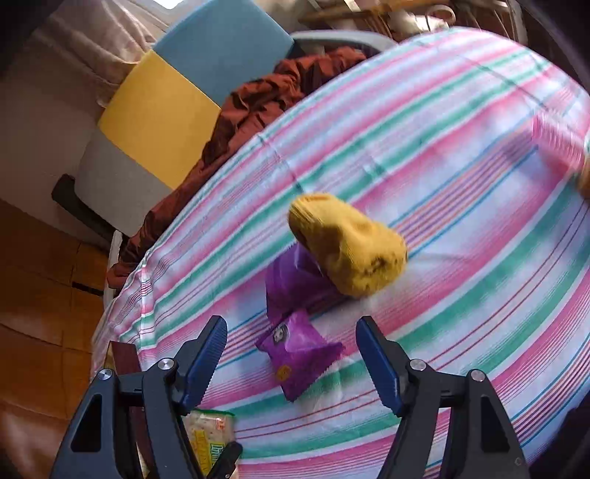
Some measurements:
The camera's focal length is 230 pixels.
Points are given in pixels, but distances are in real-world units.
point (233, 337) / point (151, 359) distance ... 20.5cm.
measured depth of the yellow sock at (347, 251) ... 12.4cm.
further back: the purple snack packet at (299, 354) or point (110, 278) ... Point (110, 278).
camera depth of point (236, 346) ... 21.2cm.
